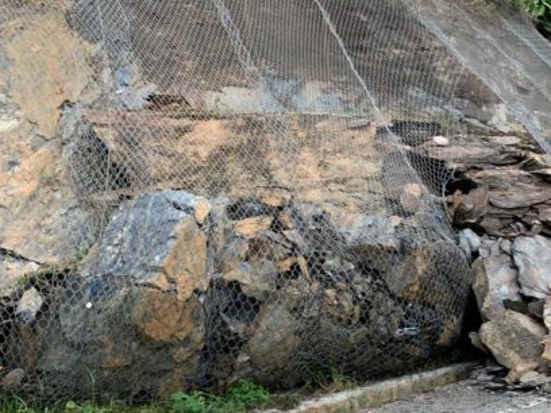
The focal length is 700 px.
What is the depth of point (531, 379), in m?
6.084
